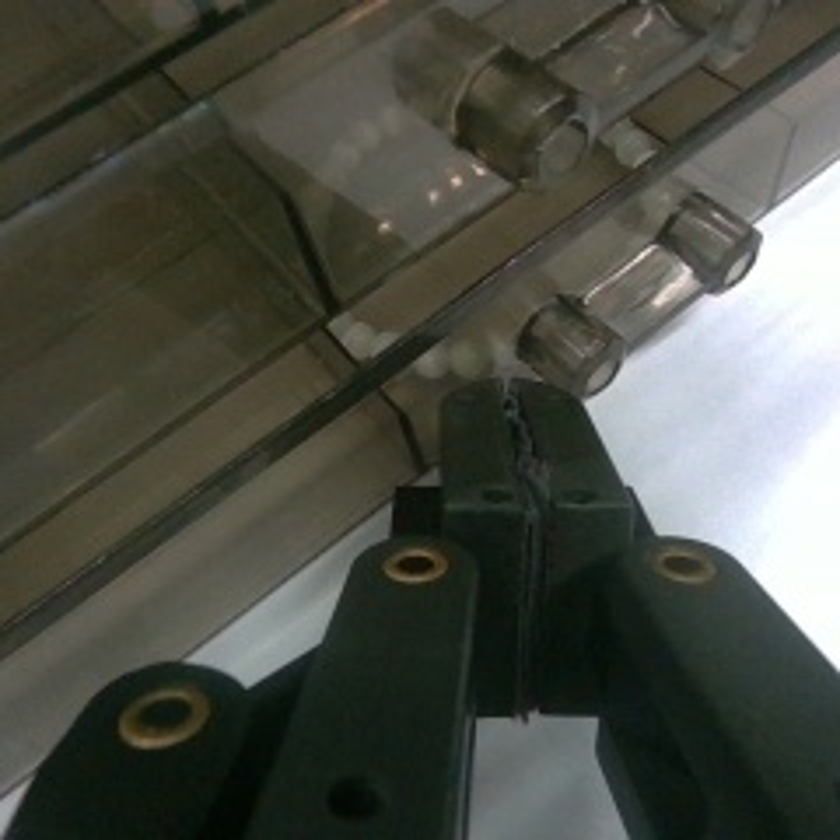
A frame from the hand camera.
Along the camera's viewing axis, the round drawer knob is 3.5 inches out.
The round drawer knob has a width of 0.5 inches.
